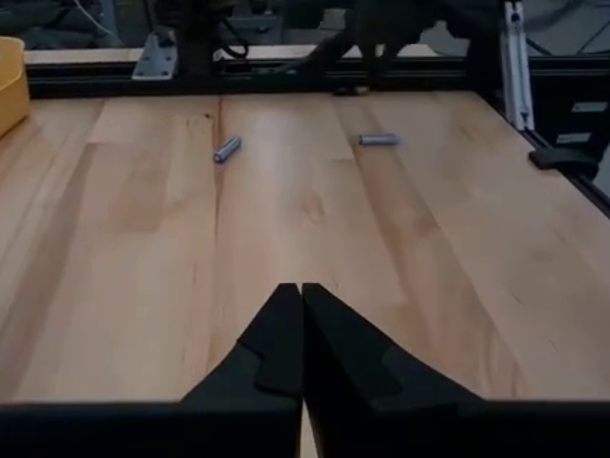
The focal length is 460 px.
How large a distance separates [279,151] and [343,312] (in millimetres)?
397

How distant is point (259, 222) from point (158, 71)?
1.002ft

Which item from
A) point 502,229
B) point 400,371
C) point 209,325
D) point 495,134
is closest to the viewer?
point 400,371

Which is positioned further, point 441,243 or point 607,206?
point 607,206

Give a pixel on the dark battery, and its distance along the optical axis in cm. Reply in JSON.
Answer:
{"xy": [376, 140], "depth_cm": 49.7}

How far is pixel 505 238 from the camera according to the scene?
38.8cm

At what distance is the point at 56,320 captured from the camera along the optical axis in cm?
28.7

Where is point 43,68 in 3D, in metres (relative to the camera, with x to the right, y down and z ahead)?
(-0.346, -0.212, 0.571)

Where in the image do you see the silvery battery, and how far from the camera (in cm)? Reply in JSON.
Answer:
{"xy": [226, 151], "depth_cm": 45.3}

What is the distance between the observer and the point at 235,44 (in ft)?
1.949

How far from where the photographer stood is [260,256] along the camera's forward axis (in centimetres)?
34.9

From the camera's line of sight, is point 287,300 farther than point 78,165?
No

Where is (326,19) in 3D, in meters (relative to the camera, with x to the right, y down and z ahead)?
(0.019, -0.197, 0.435)

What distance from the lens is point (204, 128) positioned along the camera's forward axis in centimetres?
50.0

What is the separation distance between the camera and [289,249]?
359mm

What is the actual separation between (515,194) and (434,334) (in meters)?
0.197

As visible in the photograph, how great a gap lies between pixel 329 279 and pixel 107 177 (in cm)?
23.4

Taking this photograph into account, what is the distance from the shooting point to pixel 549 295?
34.2 centimetres

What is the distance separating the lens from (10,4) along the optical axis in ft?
8.726
